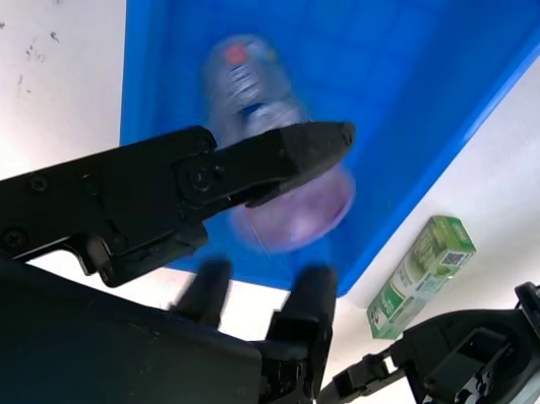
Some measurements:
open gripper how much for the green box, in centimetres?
I'd put it at 3.7 cm.
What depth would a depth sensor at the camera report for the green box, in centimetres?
Looks like 29.4 cm.
